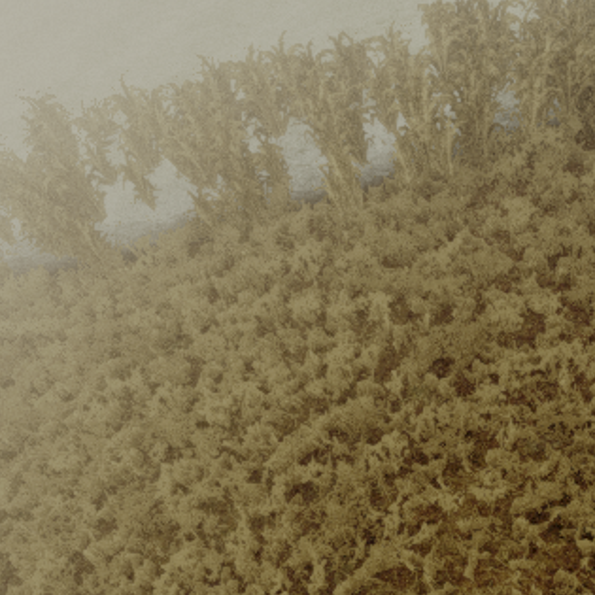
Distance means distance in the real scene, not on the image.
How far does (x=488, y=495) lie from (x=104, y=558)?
527cm

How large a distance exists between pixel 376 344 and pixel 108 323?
16.6 ft

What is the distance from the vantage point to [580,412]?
277 inches

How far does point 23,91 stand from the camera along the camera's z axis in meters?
23.0

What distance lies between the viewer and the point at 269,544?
24.9 feet

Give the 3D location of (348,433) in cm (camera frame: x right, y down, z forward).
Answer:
(70, 191, 822)

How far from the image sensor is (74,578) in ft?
27.0

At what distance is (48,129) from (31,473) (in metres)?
9.85

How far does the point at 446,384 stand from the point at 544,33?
6.76 m

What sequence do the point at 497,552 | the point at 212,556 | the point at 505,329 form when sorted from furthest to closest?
the point at 505,329
the point at 212,556
the point at 497,552

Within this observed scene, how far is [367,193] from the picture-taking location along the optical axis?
1158cm

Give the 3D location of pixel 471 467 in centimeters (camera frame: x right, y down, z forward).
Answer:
(217, 216, 743)

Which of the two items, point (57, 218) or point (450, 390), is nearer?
point (450, 390)

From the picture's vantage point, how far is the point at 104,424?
9.64m

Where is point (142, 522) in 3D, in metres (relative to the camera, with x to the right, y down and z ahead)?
(-2.21, 3.23, 8.32)

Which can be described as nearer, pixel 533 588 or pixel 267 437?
pixel 533 588

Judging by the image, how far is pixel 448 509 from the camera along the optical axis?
7.13 meters

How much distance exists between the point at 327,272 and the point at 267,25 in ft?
39.4

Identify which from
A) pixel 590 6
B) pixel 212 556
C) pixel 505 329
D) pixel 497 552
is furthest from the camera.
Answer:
pixel 590 6

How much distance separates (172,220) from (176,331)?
353cm

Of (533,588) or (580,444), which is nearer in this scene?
(533,588)

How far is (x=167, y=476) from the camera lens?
8403 mm

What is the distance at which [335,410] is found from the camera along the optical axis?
8267 mm
